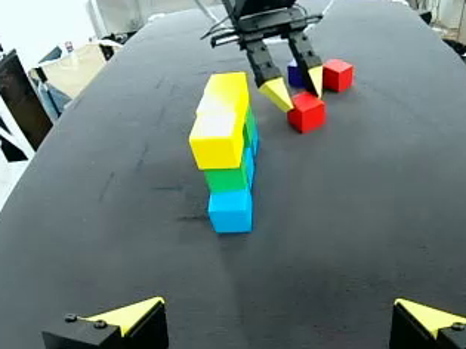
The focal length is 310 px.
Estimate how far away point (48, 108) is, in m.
1.577
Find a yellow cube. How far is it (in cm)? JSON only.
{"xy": [215, 139], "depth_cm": 20.4}
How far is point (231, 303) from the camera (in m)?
0.218
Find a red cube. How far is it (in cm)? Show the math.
Position in the image: (308, 116)
Opposite edges: (306, 92), (306, 132)
Span in the image = 132 - 92 = 40 px
Actual span ~ 4.4 cm
Depth = focal length * actual span / span in the image = 310 * 4.4 / 40 = 34.1 cm
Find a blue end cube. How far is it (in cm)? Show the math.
Position in the image: (231, 206)
Opposite edges: (207, 211), (252, 211)
Span in the image = 252 - 207 = 45 px
Actual span ~ 3.4 cm
Depth = focal length * actual span / span in the image = 310 * 3.4 / 45 = 23.4 cm
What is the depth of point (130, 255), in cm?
25.1
